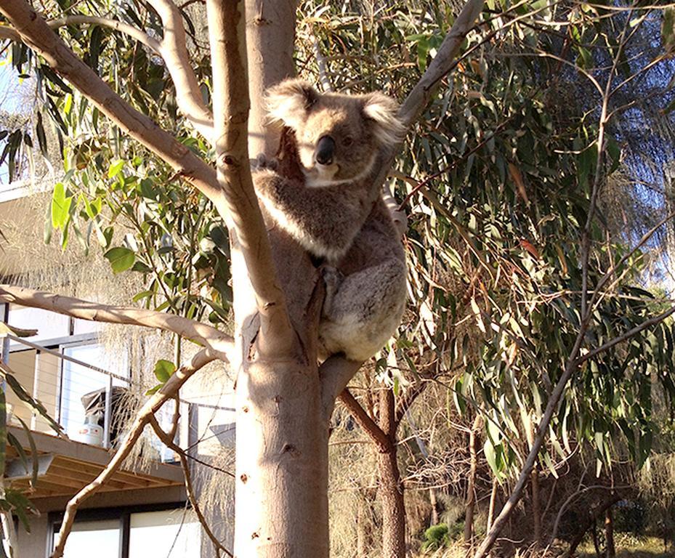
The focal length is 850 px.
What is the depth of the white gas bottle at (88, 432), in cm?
659.4
